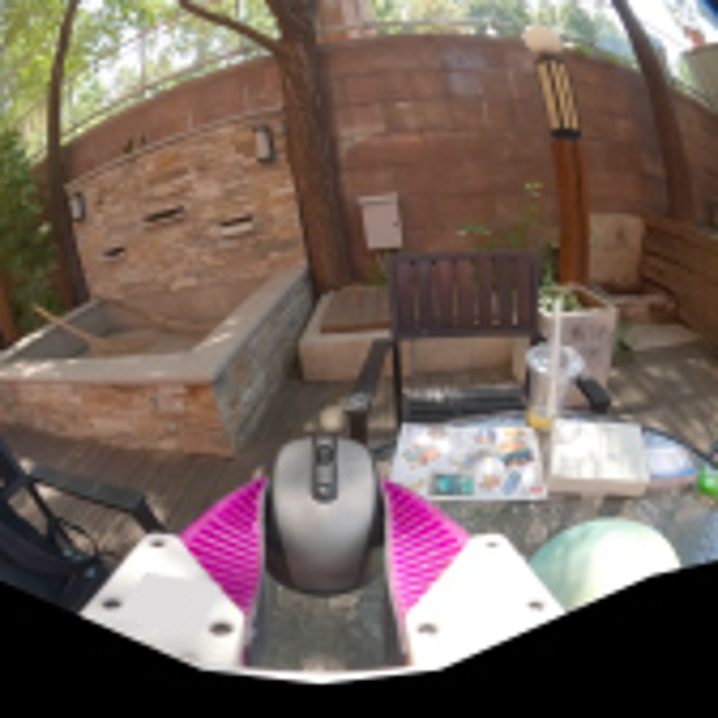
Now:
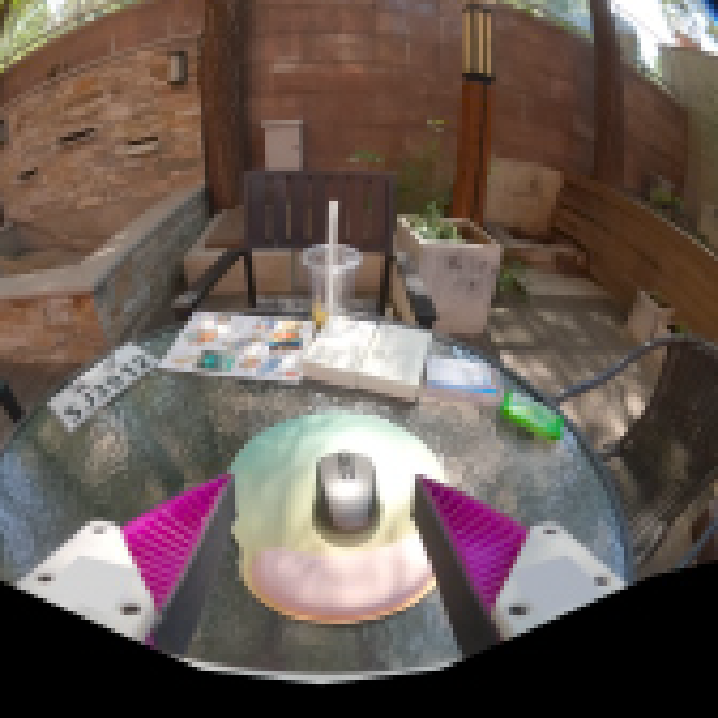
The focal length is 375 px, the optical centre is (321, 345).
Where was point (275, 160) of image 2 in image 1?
[377, 238]
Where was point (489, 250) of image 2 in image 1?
[606, 313]
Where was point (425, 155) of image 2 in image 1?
[518, 220]
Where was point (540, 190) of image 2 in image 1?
[627, 240]
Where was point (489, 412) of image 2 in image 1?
[690, 490]
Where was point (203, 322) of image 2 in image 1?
[415, 437]
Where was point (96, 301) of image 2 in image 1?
[215, 391]
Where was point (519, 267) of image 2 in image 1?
[620, 324]
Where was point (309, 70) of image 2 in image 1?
[396, 141]
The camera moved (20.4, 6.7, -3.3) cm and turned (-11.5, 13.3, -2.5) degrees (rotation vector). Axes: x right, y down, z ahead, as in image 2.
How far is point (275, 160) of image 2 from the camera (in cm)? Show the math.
Match in image 1: (377, 238)
Lens distortion: too large to triangulate
Depth ≈ 285.3 cm
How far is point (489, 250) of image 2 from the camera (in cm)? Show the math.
Match in image 1: (606, 313)
Lens distortion: too large to triangulate
Depth ≈ 161.1 cm
